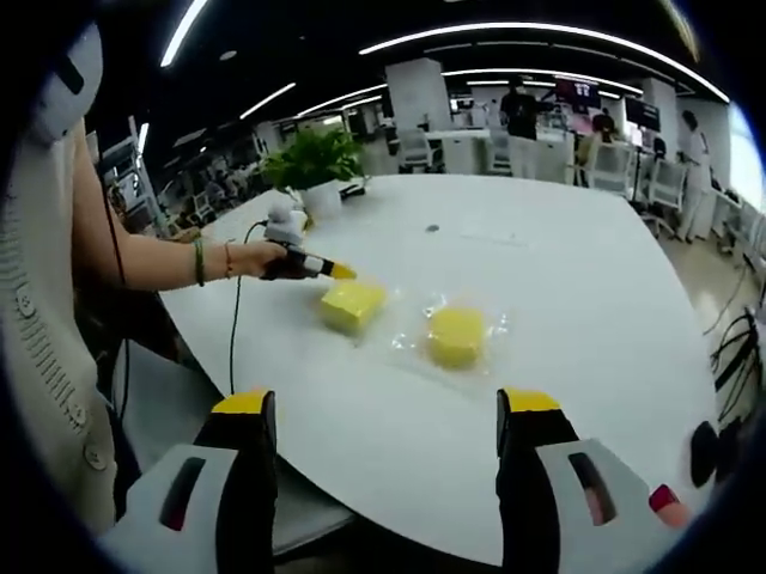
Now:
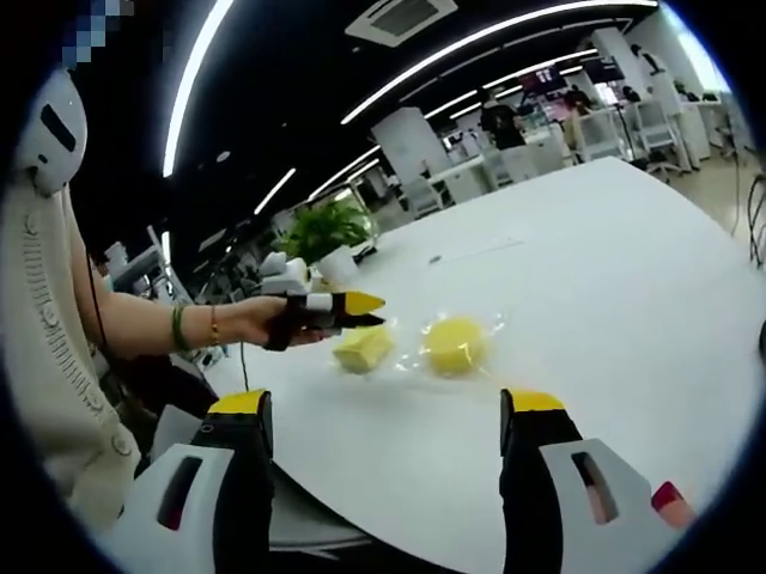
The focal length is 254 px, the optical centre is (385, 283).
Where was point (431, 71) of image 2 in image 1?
[470, 36]
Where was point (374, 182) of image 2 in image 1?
[366, 116]
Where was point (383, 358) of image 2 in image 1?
[373, 322]
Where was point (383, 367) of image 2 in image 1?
[376, 337]
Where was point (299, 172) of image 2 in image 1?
[297, 88]
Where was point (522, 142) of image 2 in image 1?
[533, 137]
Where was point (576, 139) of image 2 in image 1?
[588, 158]
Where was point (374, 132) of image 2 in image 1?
[387, 70]
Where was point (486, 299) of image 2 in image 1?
[486, 294]
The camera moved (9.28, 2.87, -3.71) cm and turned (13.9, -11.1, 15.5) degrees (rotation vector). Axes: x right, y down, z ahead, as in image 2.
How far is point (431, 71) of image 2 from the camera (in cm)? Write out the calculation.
Same point in image 1: (470, 36)
Lens distortion: too large to triangulate
Depth by eye ≈ 373.9 cm
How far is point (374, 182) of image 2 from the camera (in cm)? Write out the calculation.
Same point in image 1: (366, 116)
Lens distortion: too large to triangulate
Depth by eye ≈ 533.5 cm
